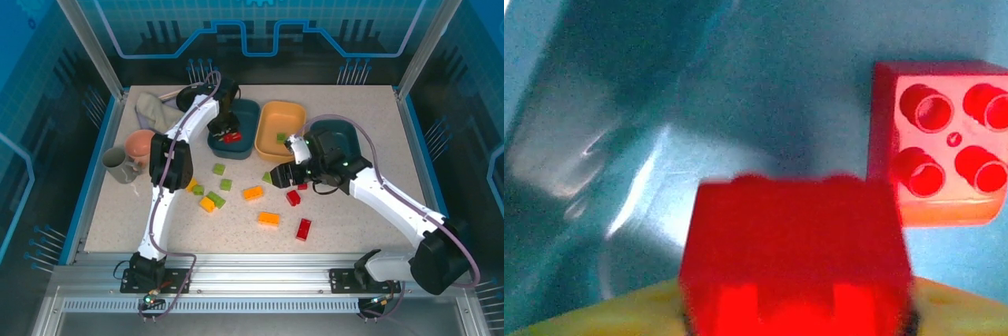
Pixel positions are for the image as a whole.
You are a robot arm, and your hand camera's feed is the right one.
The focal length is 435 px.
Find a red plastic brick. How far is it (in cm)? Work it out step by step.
Pixel: (793, 250)
Edge pixels: (681, 289), (910, 289)
Span in the image = 910 − 681 = 229 px
True span ≈ 3.6 cm
Depth = focal length × true span ÷ span in the image = 435 × 3.6 ÷ 229 = 6.8 cm
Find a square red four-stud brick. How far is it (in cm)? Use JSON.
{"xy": [951, 143], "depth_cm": 10.4}
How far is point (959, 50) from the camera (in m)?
0.117
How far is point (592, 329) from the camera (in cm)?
6.7
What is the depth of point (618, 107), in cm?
8.9
